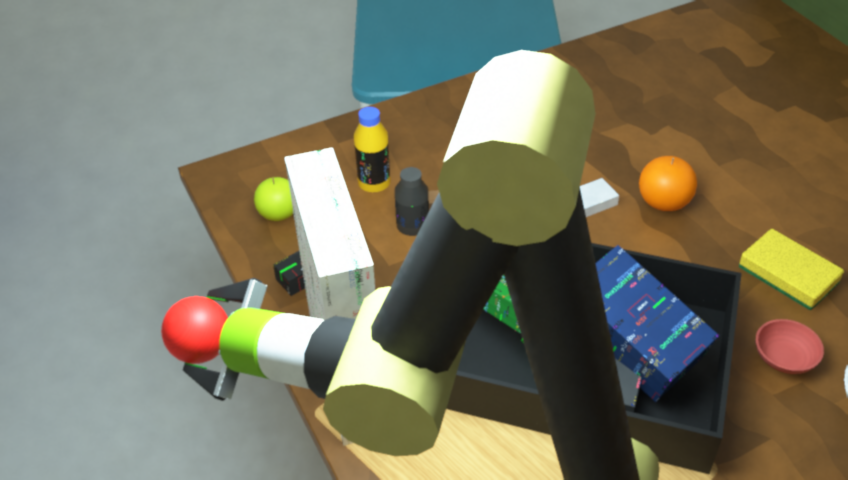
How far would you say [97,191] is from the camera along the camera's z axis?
2.449 meters

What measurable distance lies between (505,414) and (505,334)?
0.138m

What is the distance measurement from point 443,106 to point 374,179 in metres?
0.237

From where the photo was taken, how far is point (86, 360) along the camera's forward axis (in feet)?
6.796

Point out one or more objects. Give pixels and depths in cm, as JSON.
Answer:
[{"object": "bottle", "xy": [371, 151], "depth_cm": 143.2}, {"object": "box", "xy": [650, 324], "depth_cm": 116.7}]

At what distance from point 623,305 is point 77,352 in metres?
1.347

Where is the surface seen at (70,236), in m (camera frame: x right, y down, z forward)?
(-0.845, -0.008, 2.338)

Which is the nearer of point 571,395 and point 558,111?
point 558,111

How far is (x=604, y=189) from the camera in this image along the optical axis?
145.3cm

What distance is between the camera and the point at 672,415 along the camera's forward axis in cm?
118.8

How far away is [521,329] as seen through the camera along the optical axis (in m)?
0.769

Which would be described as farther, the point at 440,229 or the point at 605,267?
the point at 605,267

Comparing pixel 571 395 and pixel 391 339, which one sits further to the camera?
pixel 571 395

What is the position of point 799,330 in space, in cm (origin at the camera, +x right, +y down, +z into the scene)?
(48.3, 11.6, 125.8)

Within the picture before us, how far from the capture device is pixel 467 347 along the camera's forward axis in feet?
4.160

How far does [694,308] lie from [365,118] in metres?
0.528

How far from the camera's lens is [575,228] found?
2.259ft

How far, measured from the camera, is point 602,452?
0.843 m
